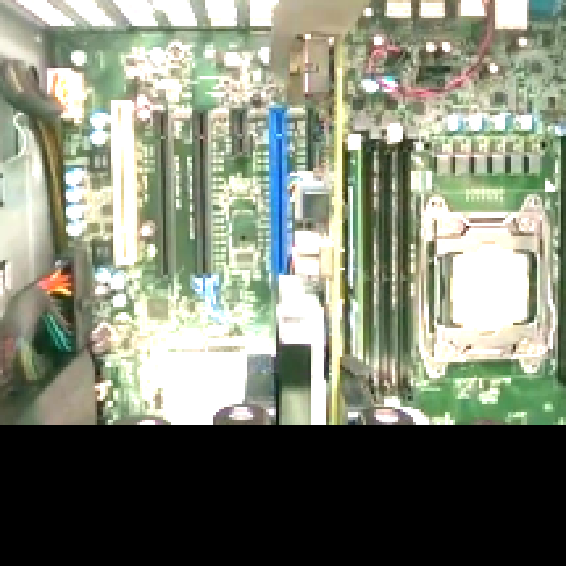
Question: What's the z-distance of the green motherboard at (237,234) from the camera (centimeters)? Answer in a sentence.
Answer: The range from the camera to the green motherboard at (237,234) is 30.6 centimetres.

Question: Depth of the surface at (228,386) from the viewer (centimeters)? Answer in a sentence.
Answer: Looking through the camera, the surface at (228,386) is about 30.7 centimetres away.

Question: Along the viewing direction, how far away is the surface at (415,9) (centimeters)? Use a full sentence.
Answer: The camera's distance to the surface at (415,9) comes out to 28.7 centimetres.

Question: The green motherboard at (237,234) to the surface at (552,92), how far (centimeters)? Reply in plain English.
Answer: Straight-line distance, the green motherboard at (237,234) to the surface at (552,92): 19.3 centimetres.

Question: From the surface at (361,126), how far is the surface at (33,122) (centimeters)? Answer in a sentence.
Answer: The segment joining the surface at (361,126) and the surface at (33,122) has a length of 17.0 centimetres.

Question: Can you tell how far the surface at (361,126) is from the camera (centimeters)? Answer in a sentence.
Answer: Relative to the camera, the surface at (361,126) sits at a depth of 30.3 centimetres.

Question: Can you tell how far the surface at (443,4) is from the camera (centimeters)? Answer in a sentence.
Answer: From where the picture was taken, the surface at (443,4) is about 28.7 centimetres away.

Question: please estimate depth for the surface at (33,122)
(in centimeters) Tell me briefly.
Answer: The surface at (33,122) sits 27.5 centimetres from the camera.

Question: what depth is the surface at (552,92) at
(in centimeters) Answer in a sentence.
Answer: Along the camera's viewing axis, the surface at (552,92) is 31.1 centimetres out.

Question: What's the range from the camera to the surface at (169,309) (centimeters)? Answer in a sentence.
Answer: The surface at (169,309) has a depth from the camera of 30.7 centimetres.

